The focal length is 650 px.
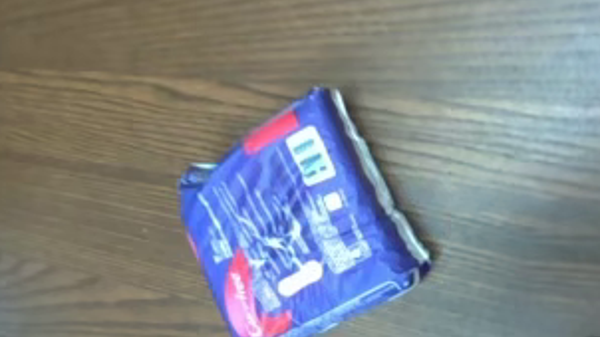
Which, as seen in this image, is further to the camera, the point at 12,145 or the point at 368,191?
the point at 12,145

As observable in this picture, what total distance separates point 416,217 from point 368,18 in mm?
132

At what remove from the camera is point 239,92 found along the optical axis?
461 mm

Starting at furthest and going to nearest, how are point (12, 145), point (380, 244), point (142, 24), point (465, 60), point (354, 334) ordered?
1. point (12, 145)
2. point (142, 24)
3. point (354, 334)
4. point (465, 60)
5. point (380, 244)

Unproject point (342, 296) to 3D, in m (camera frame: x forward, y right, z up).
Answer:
(0.373, 0.023, -0.072)

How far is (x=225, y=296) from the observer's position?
1.328 feet

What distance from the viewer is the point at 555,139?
0.384 metres

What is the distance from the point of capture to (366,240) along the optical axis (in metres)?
0.370

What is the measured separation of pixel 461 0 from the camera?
1.314 ft

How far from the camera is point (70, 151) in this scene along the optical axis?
52.1cm

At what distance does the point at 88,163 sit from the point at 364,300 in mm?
264

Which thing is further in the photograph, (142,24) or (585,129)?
(142,24)

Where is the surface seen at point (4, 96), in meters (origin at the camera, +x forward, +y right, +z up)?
(0.548, -0.260, 0.064)

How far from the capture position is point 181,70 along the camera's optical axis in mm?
478

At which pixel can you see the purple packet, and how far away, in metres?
(300,224), 0.381 metres

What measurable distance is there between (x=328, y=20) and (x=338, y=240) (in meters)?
0.153

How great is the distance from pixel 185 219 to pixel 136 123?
0.118 meters

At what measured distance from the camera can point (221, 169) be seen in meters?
0.400
